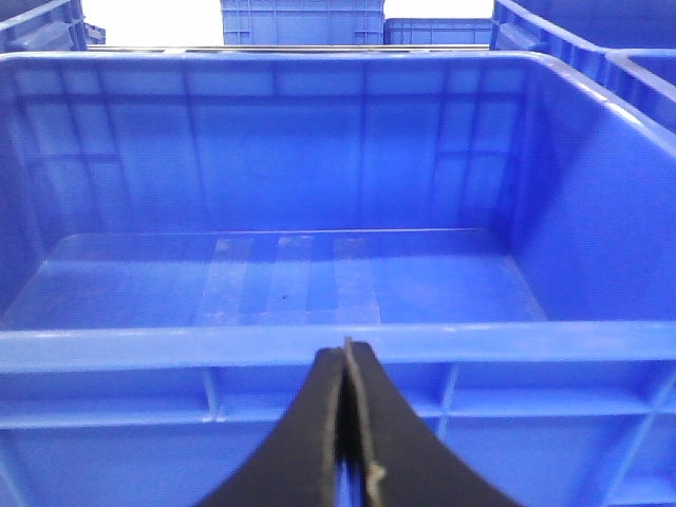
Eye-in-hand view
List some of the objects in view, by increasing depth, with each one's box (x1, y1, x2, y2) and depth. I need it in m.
- blue plastic bin: [606, 50, 676, 132], 0.361 m
- blue plastic bin: [0, 52, 676, 507], 0.466 m
- blue plastic bin: [0, 0, 87, 52], 0.577 m
- blue plastic bin: [491, 0, 676, 83], 0.701 m
- blue plastic bin: [222, 0, 384, 45], 1.232 m
- blue plastic bin: [384, 18, 492, 45], 1.518 m

